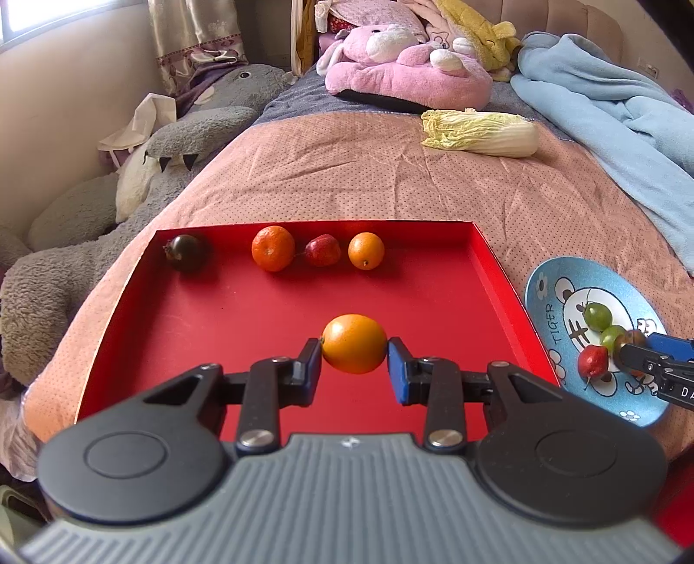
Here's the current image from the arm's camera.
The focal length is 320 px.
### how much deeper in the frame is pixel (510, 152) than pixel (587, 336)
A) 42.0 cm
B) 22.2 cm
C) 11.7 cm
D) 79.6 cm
B) 22.2 cm

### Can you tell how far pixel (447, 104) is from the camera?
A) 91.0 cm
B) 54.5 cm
B) 54.5 cm

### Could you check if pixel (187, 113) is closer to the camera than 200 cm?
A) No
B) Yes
B) Yes

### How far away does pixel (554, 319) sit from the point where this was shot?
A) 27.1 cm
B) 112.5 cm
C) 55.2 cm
A) 27.1 cm

